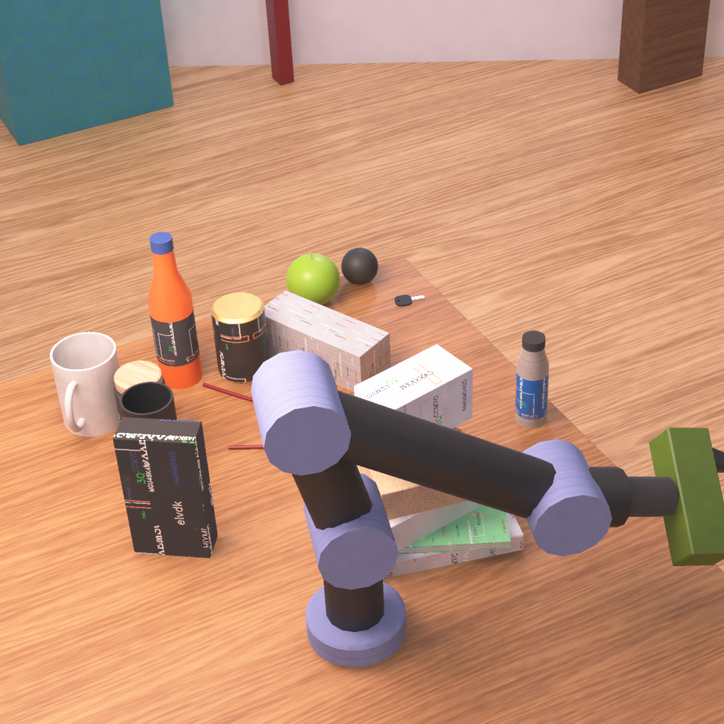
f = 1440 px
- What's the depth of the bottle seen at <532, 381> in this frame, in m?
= 1.88
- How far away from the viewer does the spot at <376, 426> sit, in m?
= 1.44
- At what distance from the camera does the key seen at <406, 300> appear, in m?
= 2.17
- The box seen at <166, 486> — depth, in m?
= 1.69
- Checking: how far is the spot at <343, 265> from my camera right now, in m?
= 2.19
